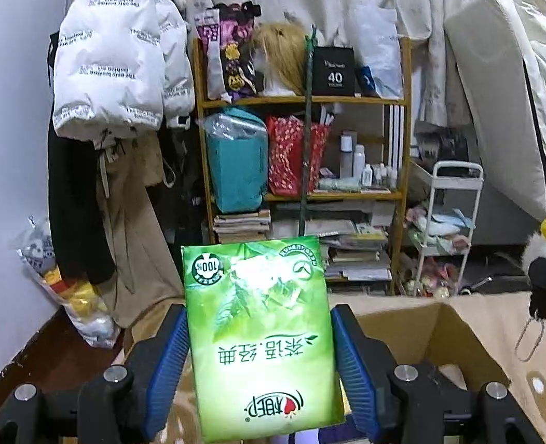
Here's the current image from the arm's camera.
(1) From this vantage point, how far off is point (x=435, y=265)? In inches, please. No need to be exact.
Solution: 49 in
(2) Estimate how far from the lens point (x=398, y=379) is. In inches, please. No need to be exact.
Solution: 3 in
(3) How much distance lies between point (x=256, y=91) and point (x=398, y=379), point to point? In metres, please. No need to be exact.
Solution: 1.05 m
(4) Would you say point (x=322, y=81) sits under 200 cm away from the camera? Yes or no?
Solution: Yes
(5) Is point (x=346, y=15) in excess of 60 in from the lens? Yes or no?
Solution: No
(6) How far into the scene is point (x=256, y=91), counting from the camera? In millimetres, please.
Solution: 1000 mm
